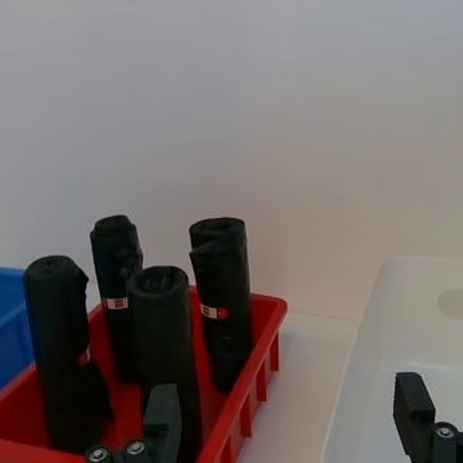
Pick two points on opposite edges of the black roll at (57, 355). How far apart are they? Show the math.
True size ≈ 3.7 cm
Endpoints: (36, 359), (88, 351)
Size in the image = √((88 - 36)² + (359 - 351)²) = 53 px
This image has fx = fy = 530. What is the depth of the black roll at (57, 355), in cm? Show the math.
Depth = focal length · true size / size in the image = 530 · 3.7 / 53 = 37.0 cm
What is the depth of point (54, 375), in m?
0.382
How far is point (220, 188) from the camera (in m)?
0.594
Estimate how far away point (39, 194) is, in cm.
66.9
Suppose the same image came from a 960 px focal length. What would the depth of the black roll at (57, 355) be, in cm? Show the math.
Depth = focal length · true size / size in the image = 960 · 3.7 / 53 = 67.0 cm
